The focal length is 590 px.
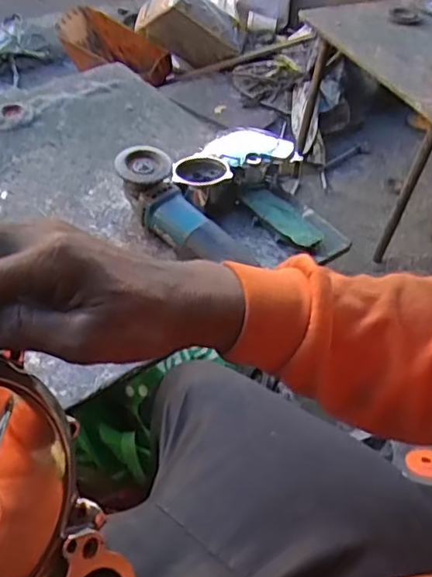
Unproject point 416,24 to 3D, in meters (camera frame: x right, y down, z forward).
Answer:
(0.559, -0.733, 1.609)

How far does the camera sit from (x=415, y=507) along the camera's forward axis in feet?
1.71

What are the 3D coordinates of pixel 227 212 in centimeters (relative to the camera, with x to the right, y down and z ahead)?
(1.8, -12.1, 92.8)

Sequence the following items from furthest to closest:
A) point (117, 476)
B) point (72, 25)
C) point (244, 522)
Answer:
point (72, 25), point (117, 476), point (244, 522)

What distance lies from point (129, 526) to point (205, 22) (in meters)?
1.89

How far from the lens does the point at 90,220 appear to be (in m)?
0.87

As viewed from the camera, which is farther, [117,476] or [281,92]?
[281,92]

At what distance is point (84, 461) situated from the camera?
3.339 feet

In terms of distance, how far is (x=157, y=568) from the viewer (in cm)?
46.1

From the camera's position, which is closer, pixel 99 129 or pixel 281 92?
pixel 99 129

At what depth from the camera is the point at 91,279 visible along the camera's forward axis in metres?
0.29

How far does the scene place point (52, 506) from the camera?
382 millimetres

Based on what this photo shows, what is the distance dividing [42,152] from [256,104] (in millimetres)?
1046

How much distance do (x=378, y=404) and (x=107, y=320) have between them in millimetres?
187

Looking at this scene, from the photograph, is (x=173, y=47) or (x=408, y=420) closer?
(x=408, y=420)

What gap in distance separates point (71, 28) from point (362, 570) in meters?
2.24

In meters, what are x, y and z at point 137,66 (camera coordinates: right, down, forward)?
(-0.339, -0.964, 2.464)

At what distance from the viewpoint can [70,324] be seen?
0.28m

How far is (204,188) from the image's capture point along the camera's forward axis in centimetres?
89.2

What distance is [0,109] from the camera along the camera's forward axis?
109.5 cm

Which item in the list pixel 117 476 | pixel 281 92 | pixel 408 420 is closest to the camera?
pixel 408 420

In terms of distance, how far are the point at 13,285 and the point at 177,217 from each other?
544 millimetres

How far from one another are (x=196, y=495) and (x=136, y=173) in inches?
18.94
